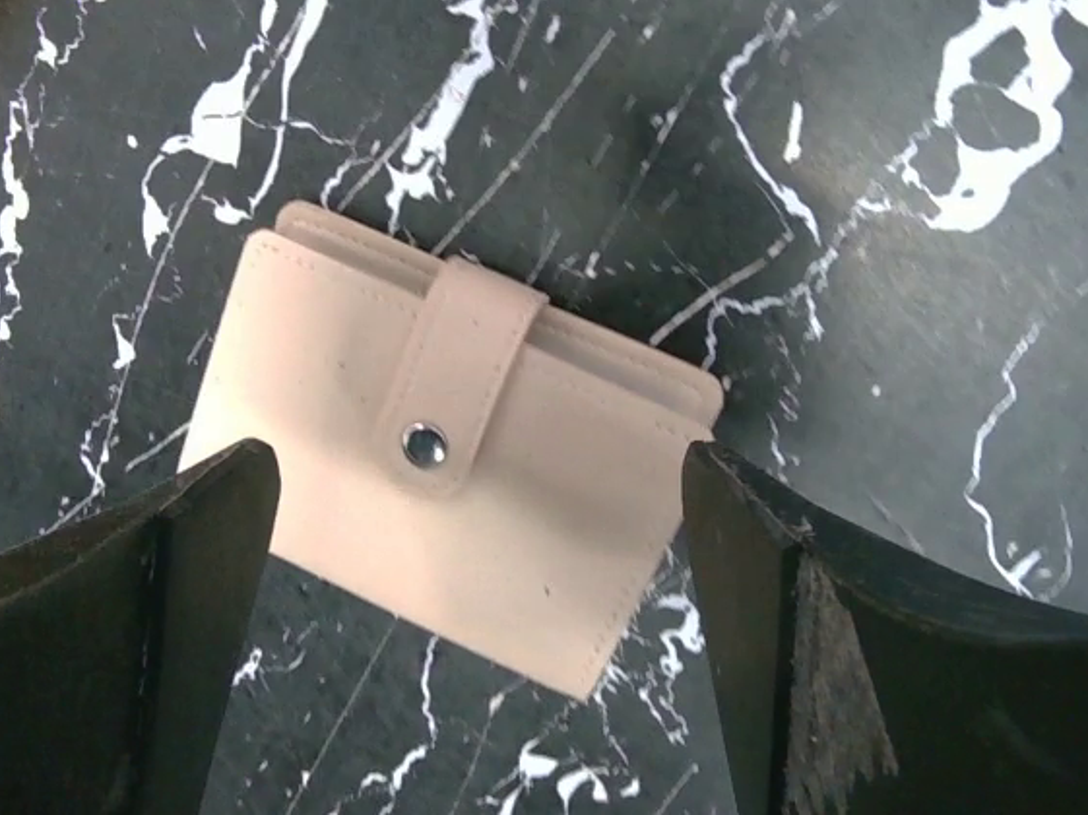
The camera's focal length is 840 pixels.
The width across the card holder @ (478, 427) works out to 10.2cm.
